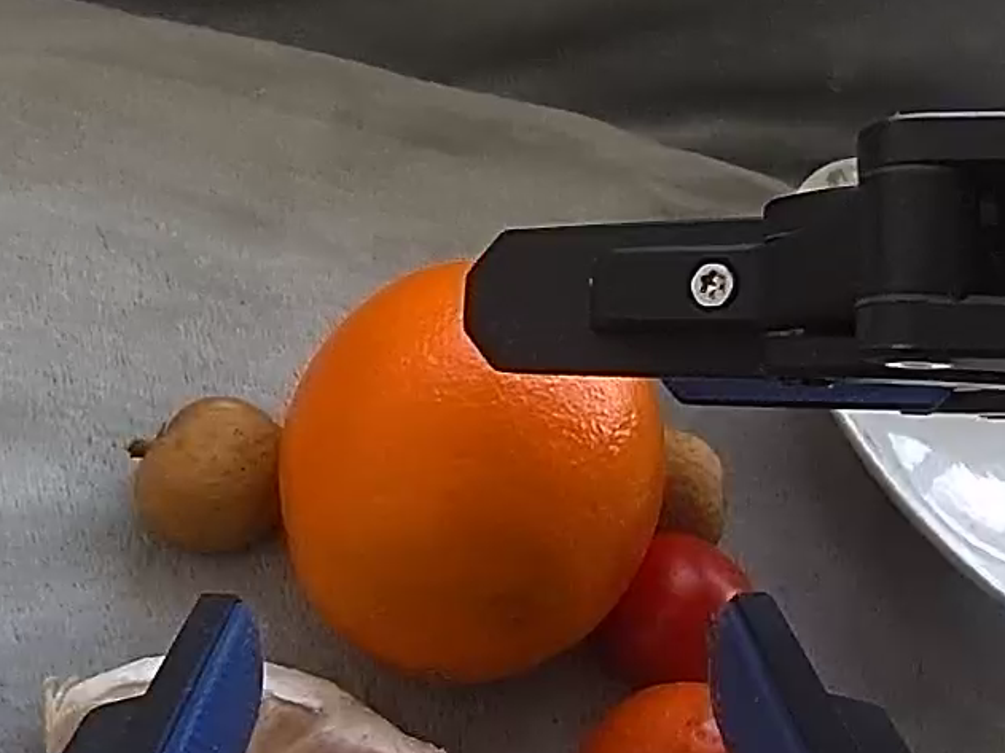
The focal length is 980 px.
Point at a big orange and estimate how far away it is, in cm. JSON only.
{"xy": [467, 513], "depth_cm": 13.7}
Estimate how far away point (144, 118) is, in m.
0.232
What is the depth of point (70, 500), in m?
0.168
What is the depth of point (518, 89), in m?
0.324
